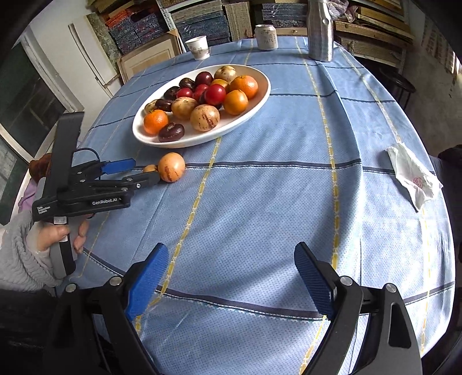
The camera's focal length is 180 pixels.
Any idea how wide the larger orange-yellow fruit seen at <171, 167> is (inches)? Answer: 1.5 in
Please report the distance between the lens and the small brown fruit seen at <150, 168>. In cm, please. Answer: 22.7 cm
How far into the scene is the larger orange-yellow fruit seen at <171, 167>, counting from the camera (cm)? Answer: 21.6 cm
